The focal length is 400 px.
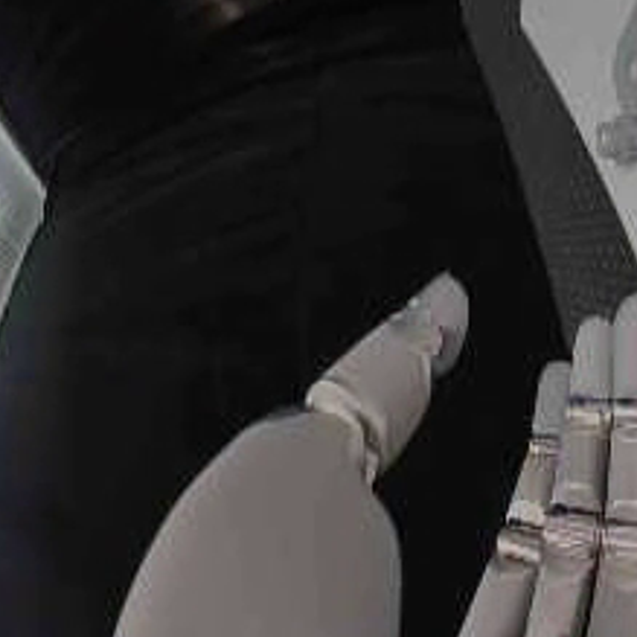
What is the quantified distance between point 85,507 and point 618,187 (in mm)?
983

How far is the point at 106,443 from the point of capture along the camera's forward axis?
850 mm

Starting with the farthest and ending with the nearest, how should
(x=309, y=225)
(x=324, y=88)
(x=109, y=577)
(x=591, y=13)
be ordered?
1. (x=324, y=88)
2. (x=309, y=225)
3. (x=109, y=577)
4. (x=591, y=13)

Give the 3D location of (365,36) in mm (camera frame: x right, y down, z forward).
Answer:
(110, -771, 1281)

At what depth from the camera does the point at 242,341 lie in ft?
2.77

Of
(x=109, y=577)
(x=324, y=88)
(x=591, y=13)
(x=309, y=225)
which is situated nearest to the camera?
(x=591, y=13)

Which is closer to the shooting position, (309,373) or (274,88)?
(309,373)

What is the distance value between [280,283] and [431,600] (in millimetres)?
609

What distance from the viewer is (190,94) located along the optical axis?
143.5 centimetres

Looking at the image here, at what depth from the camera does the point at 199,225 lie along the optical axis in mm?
1113

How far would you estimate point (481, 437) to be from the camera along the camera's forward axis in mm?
527

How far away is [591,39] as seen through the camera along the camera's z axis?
18.8 cm

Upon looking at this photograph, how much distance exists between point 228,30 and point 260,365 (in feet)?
3.25

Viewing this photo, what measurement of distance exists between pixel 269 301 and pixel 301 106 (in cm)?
63.7

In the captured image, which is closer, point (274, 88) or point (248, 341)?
point (248, 341)

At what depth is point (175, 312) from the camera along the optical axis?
3.179 ft

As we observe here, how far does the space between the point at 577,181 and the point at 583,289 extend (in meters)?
0.07

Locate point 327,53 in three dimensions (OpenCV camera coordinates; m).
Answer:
(-0.008, -0.724, 1.314)

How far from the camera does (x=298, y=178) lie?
1.06 meters

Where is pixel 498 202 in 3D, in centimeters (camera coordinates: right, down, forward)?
(38.3, -22.3, 82.7)

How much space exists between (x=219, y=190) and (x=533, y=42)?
98.9cm

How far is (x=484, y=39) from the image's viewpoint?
0.46 meters

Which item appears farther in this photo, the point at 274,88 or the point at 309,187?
the point at 274,88
